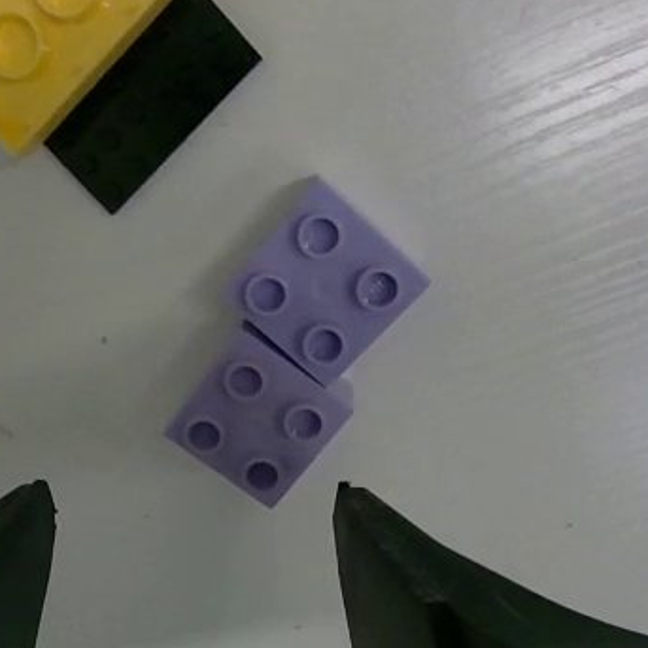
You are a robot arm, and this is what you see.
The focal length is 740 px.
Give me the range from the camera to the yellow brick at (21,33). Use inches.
5.9 inches.

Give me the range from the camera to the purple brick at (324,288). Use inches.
6.0 inches.

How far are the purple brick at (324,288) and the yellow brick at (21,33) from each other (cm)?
8.0 centimetres.

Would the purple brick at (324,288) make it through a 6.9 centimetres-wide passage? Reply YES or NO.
YES.

